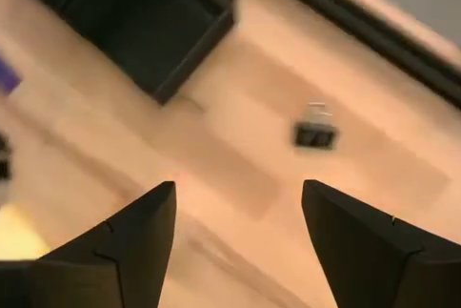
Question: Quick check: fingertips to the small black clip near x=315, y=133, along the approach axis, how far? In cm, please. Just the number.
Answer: 16.0

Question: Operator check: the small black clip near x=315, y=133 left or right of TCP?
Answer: right

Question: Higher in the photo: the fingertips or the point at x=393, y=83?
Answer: the point at x=393, y=83

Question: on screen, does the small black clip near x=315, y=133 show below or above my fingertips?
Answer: above

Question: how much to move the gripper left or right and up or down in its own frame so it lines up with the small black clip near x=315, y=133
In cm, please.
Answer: right by 7.3, then down by 3.0

